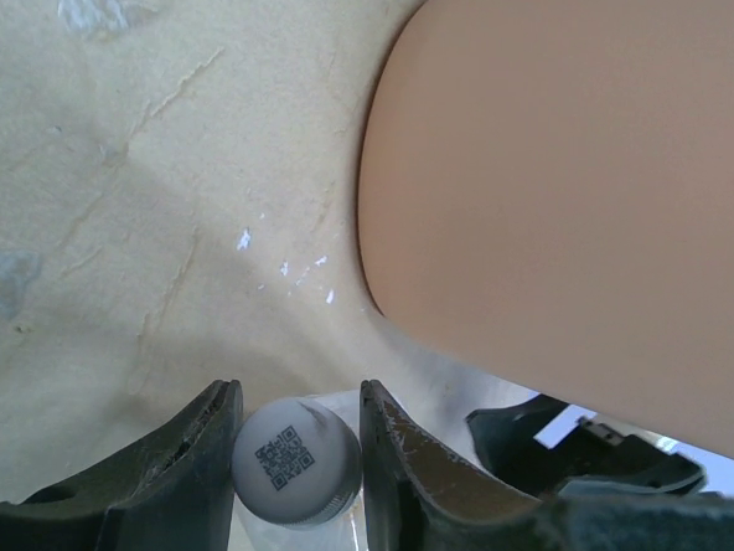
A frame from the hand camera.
the QR code breadth	1.1 cm
depth reading for the QR code	12.4 cm
